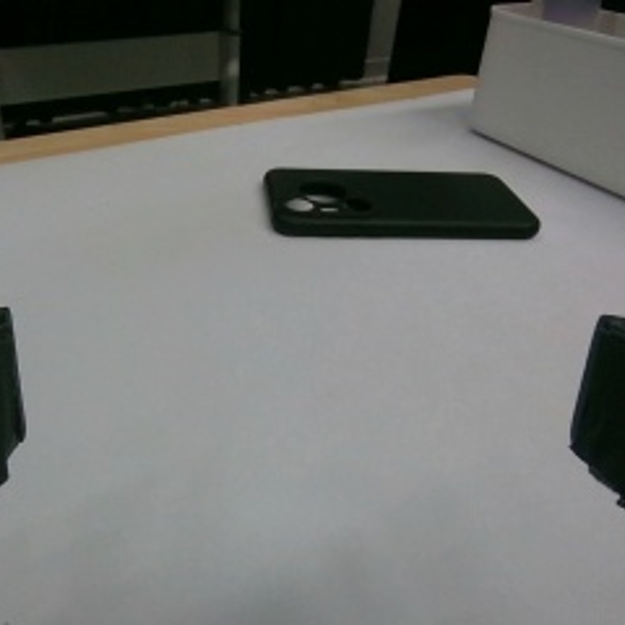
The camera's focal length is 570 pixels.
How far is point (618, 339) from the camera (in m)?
0.078
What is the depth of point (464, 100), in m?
0.562
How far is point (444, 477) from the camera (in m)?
0.199
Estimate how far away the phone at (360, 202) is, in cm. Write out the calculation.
Actual span ≈ 16.1 cm
Edges: (269, 201), (524, 205)
Span in pixels = √((524 - 269)² + (205 - 201)²) = 255 px
Distance from the camera = focal length × actual span / span in pixels = 570 × 16.1 / 255 = 36.0 cm
